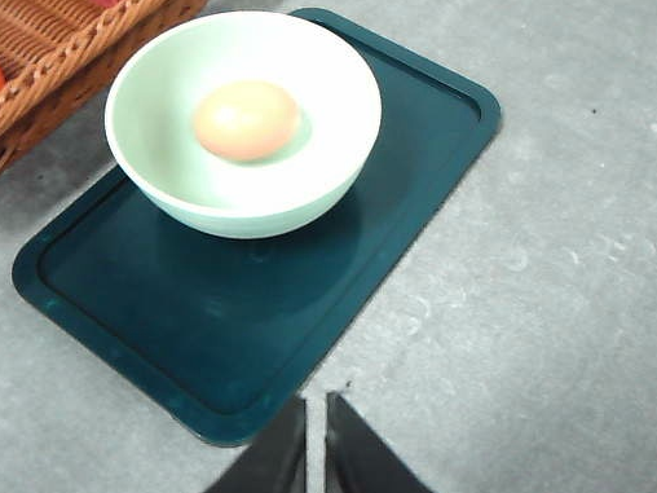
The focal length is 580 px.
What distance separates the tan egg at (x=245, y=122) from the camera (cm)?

31.0 cm

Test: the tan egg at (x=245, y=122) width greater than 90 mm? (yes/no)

No

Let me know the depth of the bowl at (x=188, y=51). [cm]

31.5 cm

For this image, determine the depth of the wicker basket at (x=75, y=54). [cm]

30.4 cm

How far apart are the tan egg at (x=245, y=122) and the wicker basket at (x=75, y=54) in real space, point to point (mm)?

93 mm

